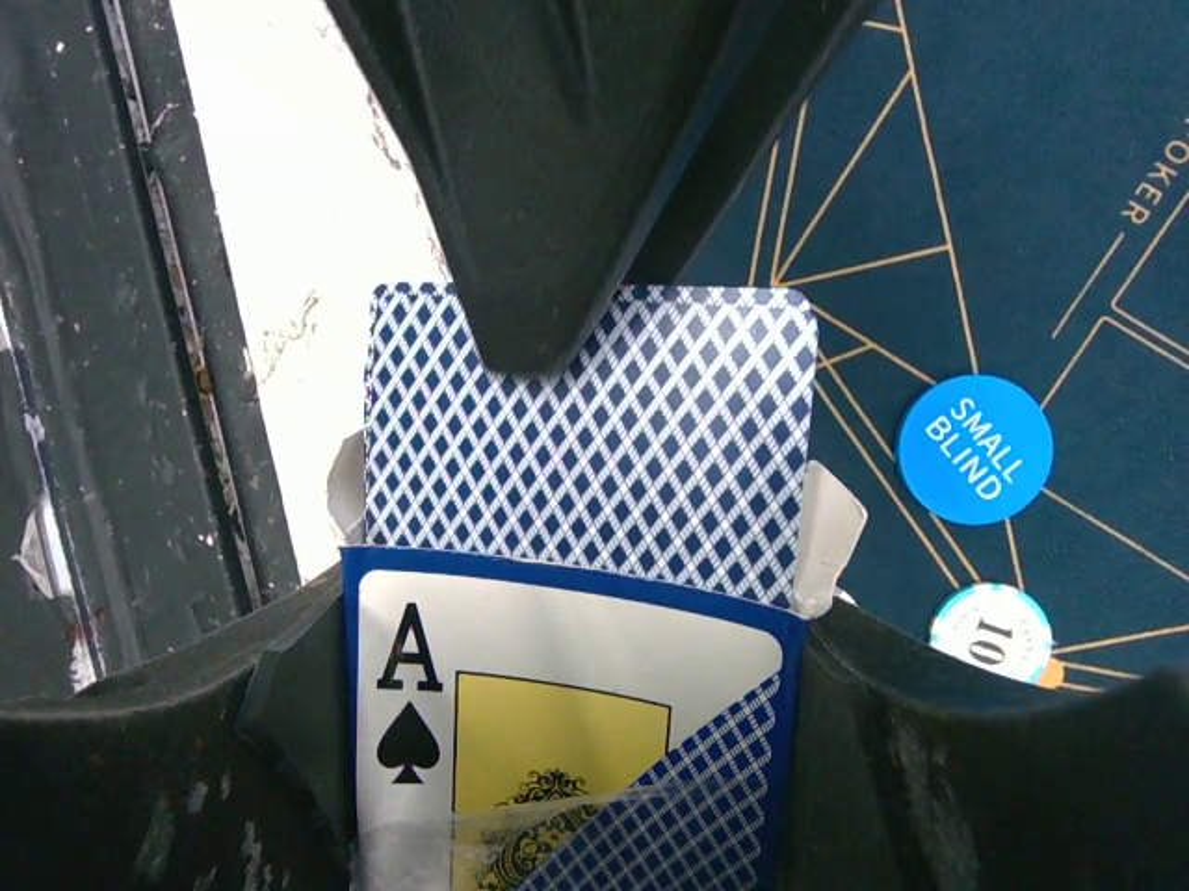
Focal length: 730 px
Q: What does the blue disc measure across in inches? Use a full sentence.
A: To grasp the blue disc, the gripper must open about 2.0 inches.
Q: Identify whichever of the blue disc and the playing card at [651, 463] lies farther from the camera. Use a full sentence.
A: Between the blue disc and the playing card at [651, 463], the greater distance from the camera belongs to the blue disc.
